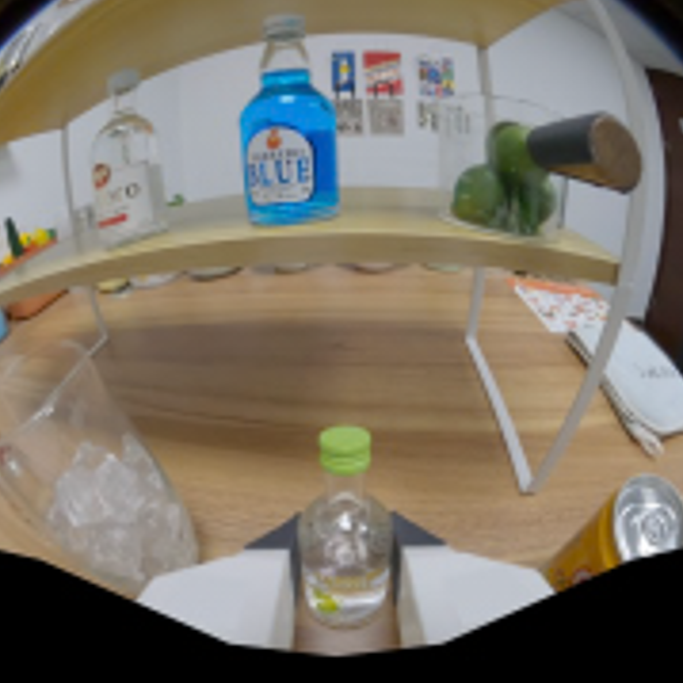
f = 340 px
Comparing pixel (207, 486) and pixel (211, 558), the more distant object is pixel (207, 486).
The estimated depth of pixel (368, 116) from the camera is 151.7 cm.
Looking through the camera, pixel (429, 478) is about 20.2 cm away.
From the camera's viewpoint, the closer of pixel (326, 82) and pixel (478, 169) is pixel (478, 169).
From the lens, pixel (280, 154) is about 10.6 cm away.
